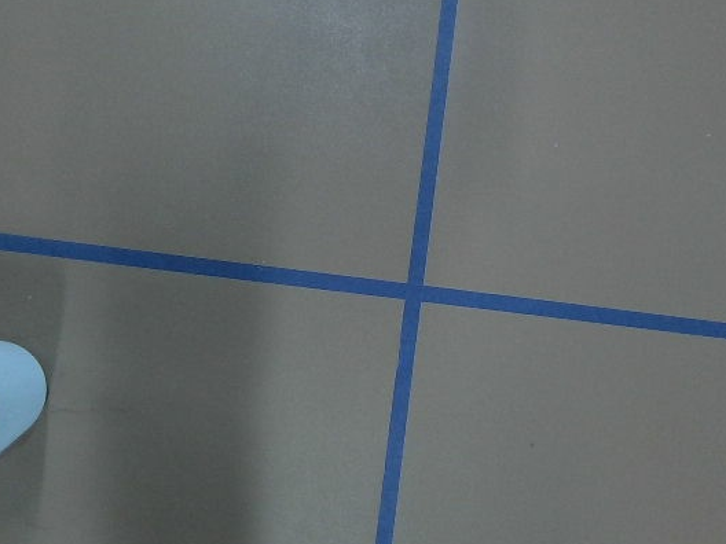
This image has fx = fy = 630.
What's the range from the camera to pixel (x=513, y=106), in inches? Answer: about 15.8 in
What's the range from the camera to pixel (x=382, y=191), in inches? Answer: about 15.5 in
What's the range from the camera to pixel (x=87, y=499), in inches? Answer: about 14.8 in
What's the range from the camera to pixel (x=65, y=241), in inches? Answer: about 14.9 in
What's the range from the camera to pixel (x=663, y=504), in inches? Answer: about 15.8 in
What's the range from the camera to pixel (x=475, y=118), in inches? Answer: about 15.7 in
